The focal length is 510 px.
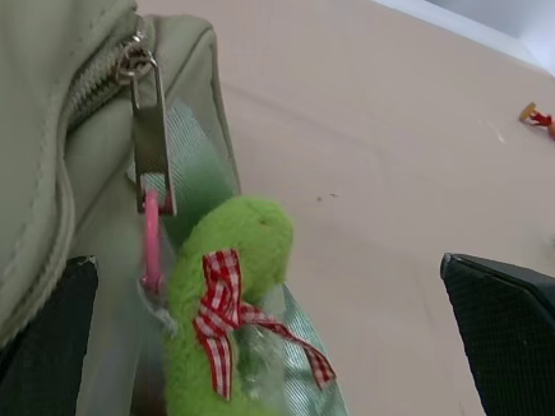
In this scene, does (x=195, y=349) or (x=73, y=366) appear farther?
(x=195, y=349)

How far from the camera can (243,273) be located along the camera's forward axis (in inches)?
5.62

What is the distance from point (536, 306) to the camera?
0.249 ft

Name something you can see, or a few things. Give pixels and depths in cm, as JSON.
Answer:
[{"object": "green plush keychain", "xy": [230, 357], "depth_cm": 13.8}]

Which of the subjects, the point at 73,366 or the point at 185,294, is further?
the point at 185,294

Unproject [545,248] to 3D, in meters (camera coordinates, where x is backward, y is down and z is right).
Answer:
(-0.437, 0.033, 0.219)

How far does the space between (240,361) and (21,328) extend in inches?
3.49

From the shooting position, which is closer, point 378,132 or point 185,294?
point 185,294

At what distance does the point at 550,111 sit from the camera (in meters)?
0.696

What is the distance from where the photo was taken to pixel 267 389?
14.4cm

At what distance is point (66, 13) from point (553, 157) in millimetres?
594

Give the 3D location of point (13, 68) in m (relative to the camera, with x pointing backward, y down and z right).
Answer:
(-0.084, -0.024, -0.046)

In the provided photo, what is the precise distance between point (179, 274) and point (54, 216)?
7.4cm

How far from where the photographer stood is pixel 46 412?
2.76 inches

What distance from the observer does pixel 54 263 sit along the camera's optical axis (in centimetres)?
7.0

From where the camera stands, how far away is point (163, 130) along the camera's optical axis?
0.121m

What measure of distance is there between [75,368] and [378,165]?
1.197ft

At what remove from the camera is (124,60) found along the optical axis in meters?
0.111
